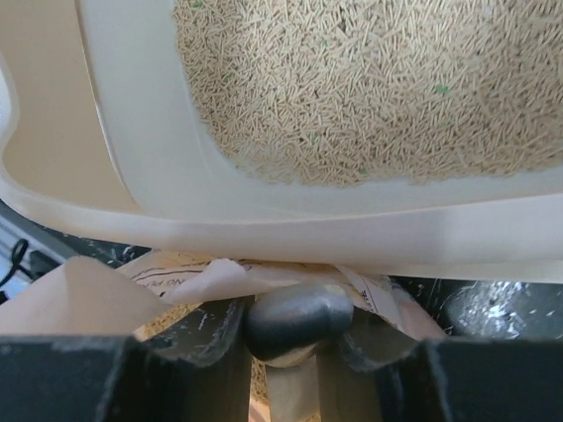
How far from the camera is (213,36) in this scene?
27.5 centimetres

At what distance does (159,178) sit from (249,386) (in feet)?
0.600

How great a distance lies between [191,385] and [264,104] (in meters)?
0.238

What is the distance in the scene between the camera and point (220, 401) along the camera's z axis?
2.67 inches

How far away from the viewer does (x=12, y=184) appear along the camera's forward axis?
0.533ft

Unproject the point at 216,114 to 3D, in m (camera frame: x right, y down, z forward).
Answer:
(-0.048, -0.072, 0.294)

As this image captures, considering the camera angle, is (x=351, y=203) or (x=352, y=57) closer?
(x=352, y=57)

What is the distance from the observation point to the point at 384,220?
0.110 metres

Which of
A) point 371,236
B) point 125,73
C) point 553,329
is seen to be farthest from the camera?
point 125,73

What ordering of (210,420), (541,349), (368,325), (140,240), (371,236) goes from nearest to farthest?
(541,349) < (210,420) < (368,325) < (371,236) < (140,240)

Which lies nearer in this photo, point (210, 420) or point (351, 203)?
point (210, 420)

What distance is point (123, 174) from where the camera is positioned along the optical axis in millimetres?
244

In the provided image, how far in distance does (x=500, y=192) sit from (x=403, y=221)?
0.126 metres

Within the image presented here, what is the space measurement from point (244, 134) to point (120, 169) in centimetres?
9.0

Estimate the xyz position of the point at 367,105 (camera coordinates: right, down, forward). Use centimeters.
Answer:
(4.9, -6.0, 22.4)

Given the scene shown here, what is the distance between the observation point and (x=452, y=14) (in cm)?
19.0

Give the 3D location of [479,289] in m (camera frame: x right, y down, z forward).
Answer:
(0.118, 0.047, 0.225)

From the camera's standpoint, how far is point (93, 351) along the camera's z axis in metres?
0.033

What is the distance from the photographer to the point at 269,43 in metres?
0.249

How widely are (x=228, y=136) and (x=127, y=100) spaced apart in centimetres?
7.3

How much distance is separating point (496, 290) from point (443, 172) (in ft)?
0.248

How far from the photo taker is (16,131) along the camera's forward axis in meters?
0.176

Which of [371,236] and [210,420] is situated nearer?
[210,420]
